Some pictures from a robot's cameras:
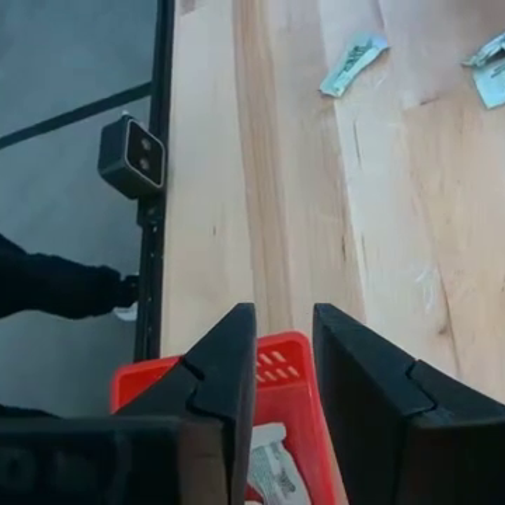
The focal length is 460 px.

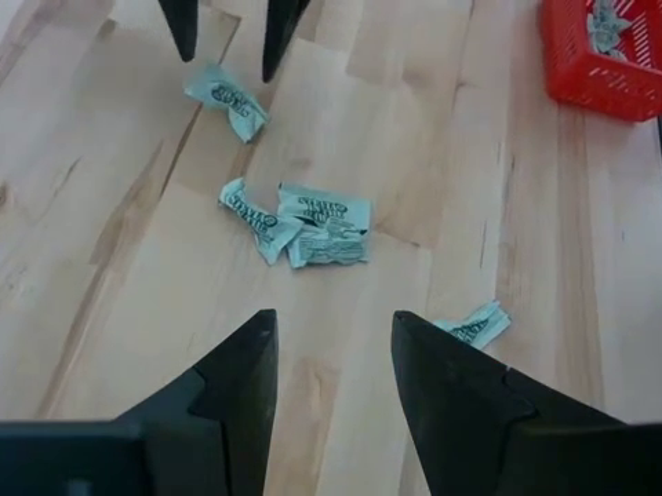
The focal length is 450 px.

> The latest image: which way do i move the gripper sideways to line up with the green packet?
left
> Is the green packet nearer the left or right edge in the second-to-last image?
right
